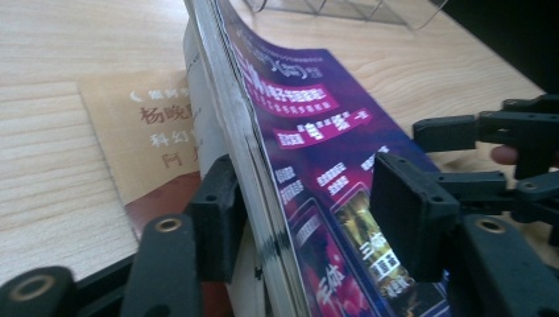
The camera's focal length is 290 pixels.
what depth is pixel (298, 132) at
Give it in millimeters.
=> 166 mm or so.
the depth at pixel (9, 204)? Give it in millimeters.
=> It's about 107 mm away.
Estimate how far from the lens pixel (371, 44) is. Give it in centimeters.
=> Somewhere near 30.5 cm.
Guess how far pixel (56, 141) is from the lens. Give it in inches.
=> About 5.0 in from the camera.
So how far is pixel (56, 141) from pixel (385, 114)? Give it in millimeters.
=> They're about 202 mm apart.
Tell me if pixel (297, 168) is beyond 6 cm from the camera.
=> Yes.
